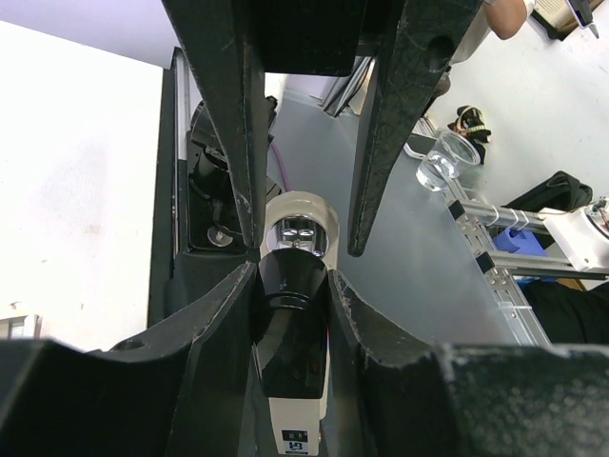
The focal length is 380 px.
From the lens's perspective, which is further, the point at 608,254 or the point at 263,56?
the point at 608,254

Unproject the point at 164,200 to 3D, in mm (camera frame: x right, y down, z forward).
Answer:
(-165, -38, 444)

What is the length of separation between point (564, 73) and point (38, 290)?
262.8 cm

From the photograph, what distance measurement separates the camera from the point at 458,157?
0.690 m

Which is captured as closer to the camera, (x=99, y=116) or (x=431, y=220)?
(x=99, y=116)

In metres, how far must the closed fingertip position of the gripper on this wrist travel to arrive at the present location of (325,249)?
0.025

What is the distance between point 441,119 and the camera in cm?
278.5

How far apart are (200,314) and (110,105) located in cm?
50.4

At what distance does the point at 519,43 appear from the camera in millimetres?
2288

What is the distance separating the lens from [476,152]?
729 millimetres

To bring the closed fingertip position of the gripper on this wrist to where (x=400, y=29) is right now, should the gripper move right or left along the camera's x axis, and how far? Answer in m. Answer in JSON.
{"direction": "right", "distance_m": 0.030}

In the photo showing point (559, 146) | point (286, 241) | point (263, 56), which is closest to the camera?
point (263, 56)

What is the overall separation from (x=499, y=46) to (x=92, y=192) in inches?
108.43

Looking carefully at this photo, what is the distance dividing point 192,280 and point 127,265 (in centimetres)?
6.7

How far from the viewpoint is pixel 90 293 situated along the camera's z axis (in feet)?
1.133

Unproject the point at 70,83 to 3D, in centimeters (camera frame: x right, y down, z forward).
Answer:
(-30.5, -19.7, 48.7)

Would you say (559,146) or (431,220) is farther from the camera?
(559,146)

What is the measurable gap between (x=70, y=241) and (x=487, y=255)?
0.620 metres

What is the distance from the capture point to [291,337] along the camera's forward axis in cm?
8.0

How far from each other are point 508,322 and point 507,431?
661 mm

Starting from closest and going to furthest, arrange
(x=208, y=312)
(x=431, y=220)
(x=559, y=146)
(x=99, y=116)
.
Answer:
(x=208, y=312) → (x=99, y=116) → (x=431, y=220) → (x=559, y=146)

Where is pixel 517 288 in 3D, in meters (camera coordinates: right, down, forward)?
(0.380, 0.099, 0.657)

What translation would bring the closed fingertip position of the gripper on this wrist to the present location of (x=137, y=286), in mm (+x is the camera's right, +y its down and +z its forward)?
(-159, 36, 220)

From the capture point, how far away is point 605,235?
0.753 m

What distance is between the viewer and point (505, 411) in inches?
1.21

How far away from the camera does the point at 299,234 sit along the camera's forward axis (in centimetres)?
16.2

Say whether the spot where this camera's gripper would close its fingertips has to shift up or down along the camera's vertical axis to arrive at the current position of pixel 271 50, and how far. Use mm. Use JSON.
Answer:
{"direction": "up", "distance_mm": 82}
